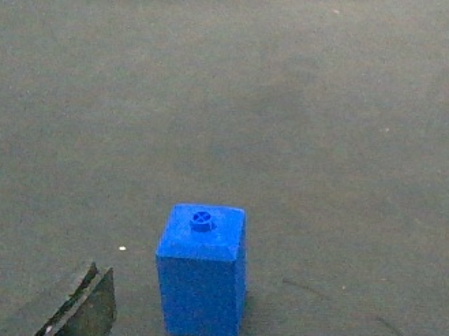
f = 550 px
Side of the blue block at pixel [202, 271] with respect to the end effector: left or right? left
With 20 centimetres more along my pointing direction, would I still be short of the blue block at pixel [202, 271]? No
